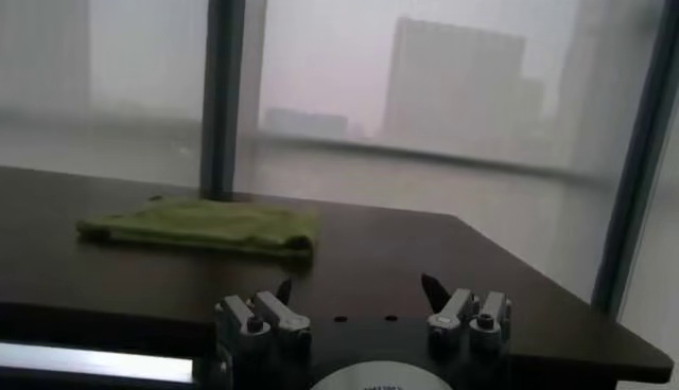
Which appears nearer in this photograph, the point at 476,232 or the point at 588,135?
the point at 476,232

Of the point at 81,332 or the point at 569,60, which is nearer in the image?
the point at 81,332

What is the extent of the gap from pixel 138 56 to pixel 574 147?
1326mm

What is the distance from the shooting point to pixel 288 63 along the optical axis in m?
1.02

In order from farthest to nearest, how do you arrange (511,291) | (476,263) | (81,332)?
1. (476,263)
2. (511,291)
3. (81,332)

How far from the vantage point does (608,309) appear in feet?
3.69

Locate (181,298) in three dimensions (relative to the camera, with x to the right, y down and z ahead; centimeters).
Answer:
(-13.9, 8.4, 30.2)

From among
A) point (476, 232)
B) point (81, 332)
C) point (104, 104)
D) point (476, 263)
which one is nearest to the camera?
point (81, 332)

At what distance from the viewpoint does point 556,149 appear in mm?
1090

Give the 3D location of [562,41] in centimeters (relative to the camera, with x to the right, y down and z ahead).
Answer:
(66.4, -48.0, 104.1)

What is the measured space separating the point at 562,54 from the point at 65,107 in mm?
1456

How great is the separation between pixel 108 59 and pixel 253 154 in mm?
464

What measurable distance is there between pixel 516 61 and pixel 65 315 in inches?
46.87

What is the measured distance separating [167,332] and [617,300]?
4.404ft

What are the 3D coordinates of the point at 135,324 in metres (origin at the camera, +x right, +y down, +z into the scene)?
(-0.161, 0.096, 0.268)

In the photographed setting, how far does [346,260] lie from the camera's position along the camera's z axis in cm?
45.6

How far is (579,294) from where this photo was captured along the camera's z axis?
3.799ft

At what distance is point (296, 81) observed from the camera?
3.375 feet

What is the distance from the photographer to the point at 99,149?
994 mm

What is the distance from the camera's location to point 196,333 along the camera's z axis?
0.27m

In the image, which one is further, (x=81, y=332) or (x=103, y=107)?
(x=103, y=107)

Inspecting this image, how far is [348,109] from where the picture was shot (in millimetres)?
1049

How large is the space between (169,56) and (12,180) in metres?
0.49
